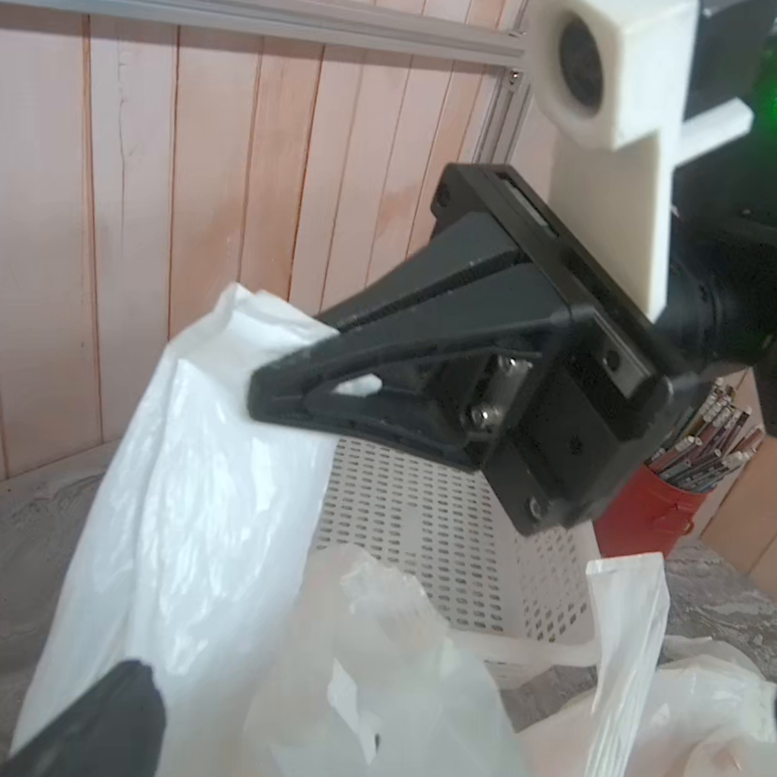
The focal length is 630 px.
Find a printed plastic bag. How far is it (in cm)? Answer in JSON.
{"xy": [199, 533], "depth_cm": 14.1}
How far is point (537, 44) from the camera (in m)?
0.14
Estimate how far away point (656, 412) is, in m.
0.16
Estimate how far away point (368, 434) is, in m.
0.17
